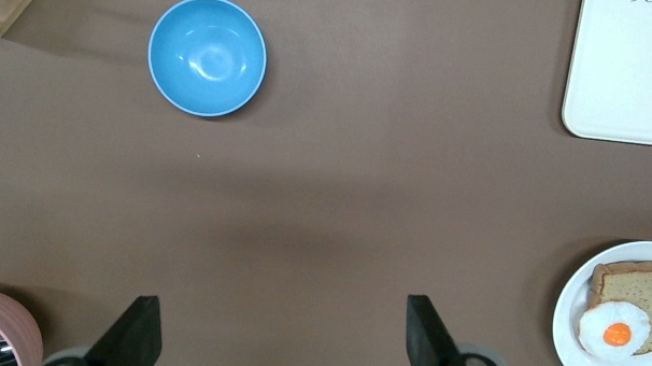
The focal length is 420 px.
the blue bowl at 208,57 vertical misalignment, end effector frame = Up 6 in.
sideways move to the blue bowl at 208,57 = Left 5 in.
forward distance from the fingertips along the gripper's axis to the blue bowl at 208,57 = 14 in.
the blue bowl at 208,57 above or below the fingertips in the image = Above.
